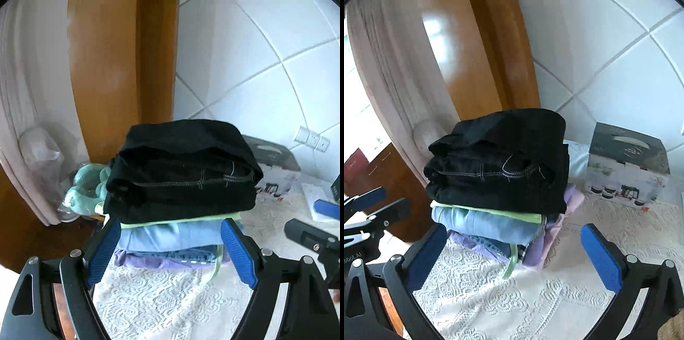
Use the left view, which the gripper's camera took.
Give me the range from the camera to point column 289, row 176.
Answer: 37.5 cm
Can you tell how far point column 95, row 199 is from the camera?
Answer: 54.0 cm
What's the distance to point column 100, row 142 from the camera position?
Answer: 68.3 cm
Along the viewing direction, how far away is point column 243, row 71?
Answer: 50.7 cm
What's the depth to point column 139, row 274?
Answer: 28.4 cm
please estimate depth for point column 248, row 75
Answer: 51.1 cm
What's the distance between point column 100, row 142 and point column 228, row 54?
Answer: 66.3 cm
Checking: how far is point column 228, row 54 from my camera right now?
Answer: 47.8 cm
